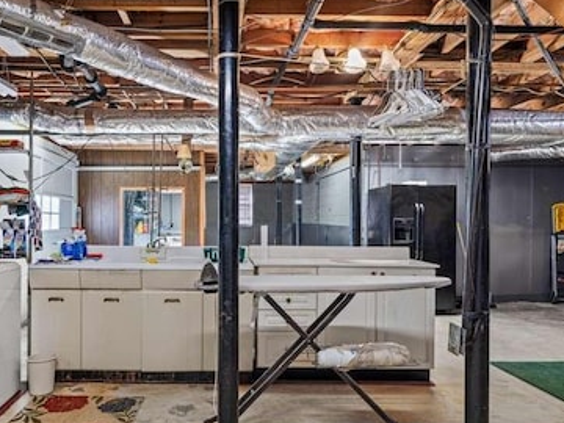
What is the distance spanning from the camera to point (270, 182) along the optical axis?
11.2 meters

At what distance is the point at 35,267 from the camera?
10.8 feet

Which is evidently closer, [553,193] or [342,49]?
[342,49]

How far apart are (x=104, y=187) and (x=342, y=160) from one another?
4293 millimetres

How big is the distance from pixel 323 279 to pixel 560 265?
6263 mm

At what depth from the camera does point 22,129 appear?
14.3 feet

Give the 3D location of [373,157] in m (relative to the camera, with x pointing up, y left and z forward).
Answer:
(0.77, -1.29, 7.21)

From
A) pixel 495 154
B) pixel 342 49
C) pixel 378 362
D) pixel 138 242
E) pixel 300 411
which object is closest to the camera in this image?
pixel 378 362

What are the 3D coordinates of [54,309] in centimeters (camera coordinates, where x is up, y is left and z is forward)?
(-72, 167, 329)

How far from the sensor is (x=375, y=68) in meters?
4.04

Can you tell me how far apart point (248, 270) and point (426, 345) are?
4.74ft

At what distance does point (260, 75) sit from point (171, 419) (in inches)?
119

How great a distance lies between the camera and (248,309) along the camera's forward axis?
11.6 feet

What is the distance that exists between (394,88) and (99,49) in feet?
7.60

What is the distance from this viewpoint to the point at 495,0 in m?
2.91

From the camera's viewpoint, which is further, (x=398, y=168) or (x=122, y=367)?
(x=398, y=168)

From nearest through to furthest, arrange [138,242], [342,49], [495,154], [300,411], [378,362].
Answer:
1. [378,362]
2. [300,411]
3. [342,49]
4. [495,154]
5. [138,242]

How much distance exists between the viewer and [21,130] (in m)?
4.27

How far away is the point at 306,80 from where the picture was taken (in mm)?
4526

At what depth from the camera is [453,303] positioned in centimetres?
647

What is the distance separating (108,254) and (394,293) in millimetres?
2326

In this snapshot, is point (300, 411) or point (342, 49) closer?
point (300, 411)

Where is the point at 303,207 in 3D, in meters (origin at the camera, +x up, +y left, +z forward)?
(0.07, -0.43, 11.13)
